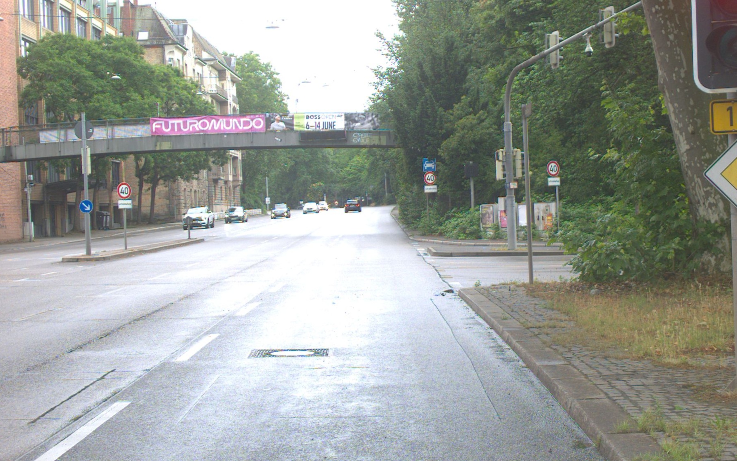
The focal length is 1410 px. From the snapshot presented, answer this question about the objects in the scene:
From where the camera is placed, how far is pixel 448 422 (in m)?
9.95

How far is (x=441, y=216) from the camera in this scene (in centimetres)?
6287

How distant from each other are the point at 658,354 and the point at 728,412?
9.56ft

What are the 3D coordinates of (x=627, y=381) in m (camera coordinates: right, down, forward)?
(2.01, 1.16, 10.96)

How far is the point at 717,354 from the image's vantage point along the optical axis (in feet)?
42.1

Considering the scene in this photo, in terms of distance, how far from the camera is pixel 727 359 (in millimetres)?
12575

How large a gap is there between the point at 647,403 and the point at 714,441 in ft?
5.35

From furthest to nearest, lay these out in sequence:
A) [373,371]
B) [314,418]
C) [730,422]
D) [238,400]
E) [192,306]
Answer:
[192,306] > [373,371] > [238,400] > [314,418] > [730,422]

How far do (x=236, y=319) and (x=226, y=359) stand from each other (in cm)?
505

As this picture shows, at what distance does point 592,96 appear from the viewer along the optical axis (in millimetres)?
67015

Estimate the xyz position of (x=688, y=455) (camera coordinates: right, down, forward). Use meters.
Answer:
(1.76, 1.23, 7.79)

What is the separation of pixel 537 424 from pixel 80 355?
6744mm

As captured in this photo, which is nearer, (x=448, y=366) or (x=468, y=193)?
(x=448, y=366)

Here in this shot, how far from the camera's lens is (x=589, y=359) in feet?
41.2

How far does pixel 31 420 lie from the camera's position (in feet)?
33.7

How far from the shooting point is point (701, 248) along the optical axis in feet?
72.9

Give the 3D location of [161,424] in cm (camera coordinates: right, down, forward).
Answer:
(-144, 134, 983)

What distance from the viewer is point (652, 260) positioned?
21169mm

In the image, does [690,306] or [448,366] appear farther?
[690,306]

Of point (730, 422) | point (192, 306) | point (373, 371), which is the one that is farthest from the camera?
point (192, 306)

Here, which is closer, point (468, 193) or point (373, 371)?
point (373, 371)

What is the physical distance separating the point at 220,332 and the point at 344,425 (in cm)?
763

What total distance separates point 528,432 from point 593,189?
49366 millimetres
